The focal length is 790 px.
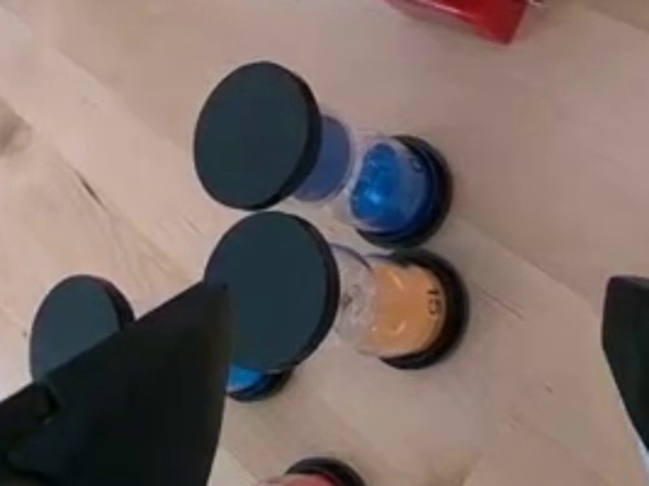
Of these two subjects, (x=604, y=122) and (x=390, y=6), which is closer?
(x=604, y=122)

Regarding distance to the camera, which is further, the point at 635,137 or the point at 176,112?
the point at 176,112

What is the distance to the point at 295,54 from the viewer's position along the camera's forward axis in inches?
14.33

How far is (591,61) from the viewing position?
284 mm

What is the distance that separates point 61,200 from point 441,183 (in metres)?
0.234

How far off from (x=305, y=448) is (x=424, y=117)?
0.475 ft

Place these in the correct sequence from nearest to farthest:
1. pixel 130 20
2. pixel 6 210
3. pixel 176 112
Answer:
pixel 176 112
pixel 130 20
pixel 6 210

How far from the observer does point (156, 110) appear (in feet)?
1.347

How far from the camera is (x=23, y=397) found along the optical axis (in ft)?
0.239

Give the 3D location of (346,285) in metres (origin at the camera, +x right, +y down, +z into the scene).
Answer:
(0.007, 0.012, 0.231)

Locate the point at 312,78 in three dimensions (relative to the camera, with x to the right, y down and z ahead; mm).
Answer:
(-5, -75, 357)

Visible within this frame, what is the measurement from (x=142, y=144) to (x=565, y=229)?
22.9 centimetres

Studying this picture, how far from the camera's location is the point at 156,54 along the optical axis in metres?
0.417

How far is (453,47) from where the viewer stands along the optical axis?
317 mm

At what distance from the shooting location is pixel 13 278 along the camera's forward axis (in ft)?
1.500

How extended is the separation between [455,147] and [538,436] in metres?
0.113

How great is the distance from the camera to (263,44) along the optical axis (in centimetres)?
37.6

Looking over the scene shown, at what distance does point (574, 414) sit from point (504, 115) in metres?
0.113

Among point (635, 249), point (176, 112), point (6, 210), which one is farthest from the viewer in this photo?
point (6, 210)

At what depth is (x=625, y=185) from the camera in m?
0.272

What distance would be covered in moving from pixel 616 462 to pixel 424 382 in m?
0.075

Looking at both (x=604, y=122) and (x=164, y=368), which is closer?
(x=164, y=368)

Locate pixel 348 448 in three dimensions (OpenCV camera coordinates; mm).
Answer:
(10, 81, 320)
